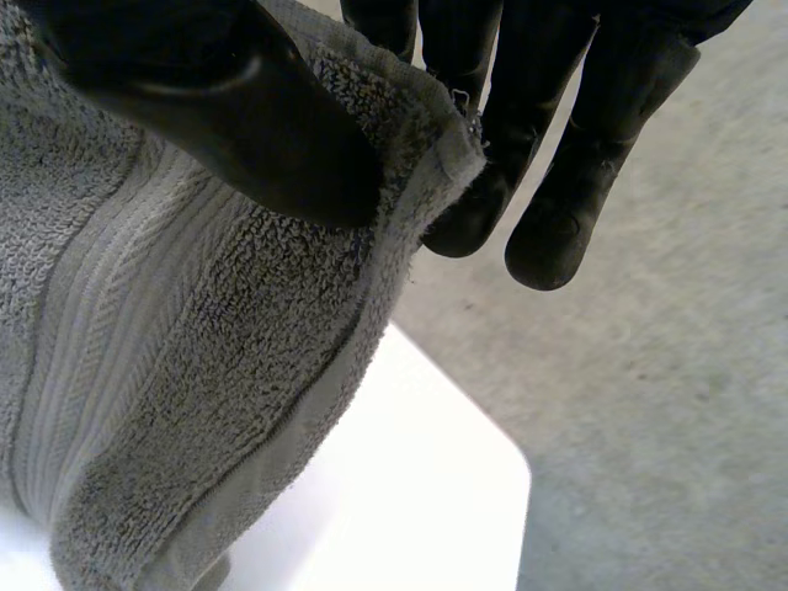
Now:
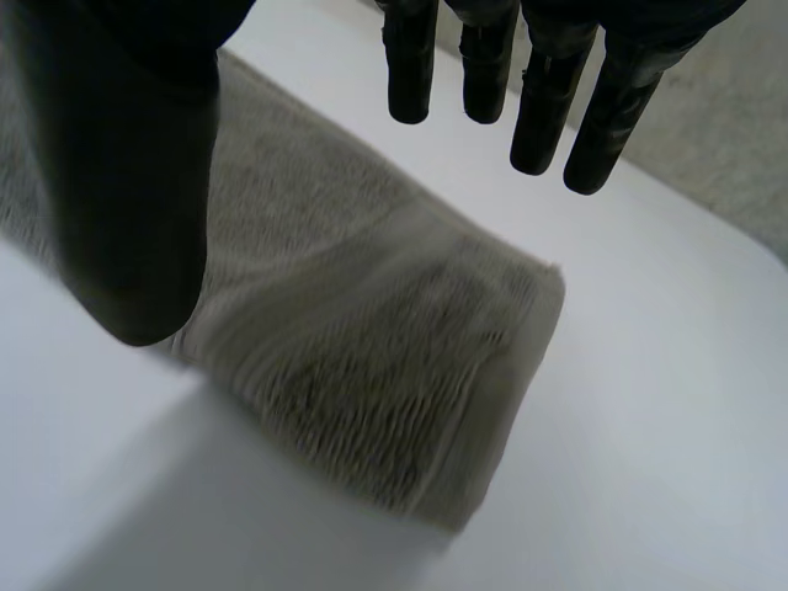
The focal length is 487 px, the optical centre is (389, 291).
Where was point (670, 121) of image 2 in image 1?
[463, 336]
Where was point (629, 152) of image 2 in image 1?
[431, 351]
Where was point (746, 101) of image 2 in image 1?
[517, 338]
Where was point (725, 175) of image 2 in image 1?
[500, 389]
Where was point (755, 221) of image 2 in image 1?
[518, 430]
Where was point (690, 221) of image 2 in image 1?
[460, 428]
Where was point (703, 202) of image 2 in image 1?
[483, 406]
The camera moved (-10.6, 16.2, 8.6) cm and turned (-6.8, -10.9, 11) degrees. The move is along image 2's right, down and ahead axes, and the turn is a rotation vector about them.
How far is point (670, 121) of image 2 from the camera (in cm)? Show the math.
Match in image 1: (463, 336)
Lens distortion: small
With the camera's turn undone = (463, 336) rotated by (6.8, 10.9, -11) degrees = (563, 254)
Shift in y = 254 − 121 = 133 px
Pixels from centre = 254 − 291 = -37 px
Depth = (focal length × move down − pixels from centre × move ahead) ÷ shift = (487 × 16.2 − (-37) × 8.6) ÷ 133 = (7889.4 − (-318.2)) ÷ 133 = 8207.6 ÷ 133 = 61.7 cm
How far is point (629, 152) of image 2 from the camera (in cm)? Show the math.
Match in image 1: (431, 351)
Lens distortion: small
With the camera's turn undone = (431, 351) rotated by (6.8, 10.9, -11) degrees = (532, 276)
Shift in y = 276 − 152 = 124 px
Pixels from centre = 276 − 291 = -15 px
Depth = (focal length × move down − pixels from centre × move ahead) ÷ shift = (487 × 16.2 − (-15) × 8.6) ÷ 124 = (7889.4 − (-129)) ÷ 124 = 8018.4 ÷ 124 = 64.7 cm
